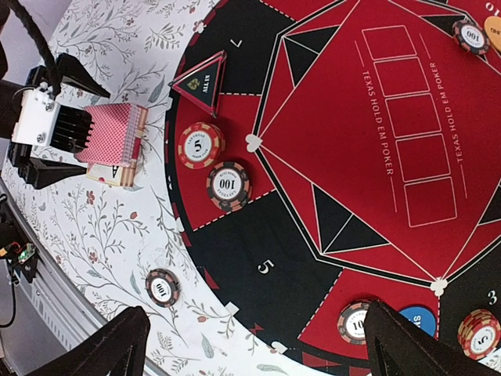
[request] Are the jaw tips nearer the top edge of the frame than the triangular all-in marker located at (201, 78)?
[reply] no
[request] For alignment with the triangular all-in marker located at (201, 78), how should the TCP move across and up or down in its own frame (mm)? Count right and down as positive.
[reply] -51, -79
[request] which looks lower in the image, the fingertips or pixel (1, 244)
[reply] the fingertips
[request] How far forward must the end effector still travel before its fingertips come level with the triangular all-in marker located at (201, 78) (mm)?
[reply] 210
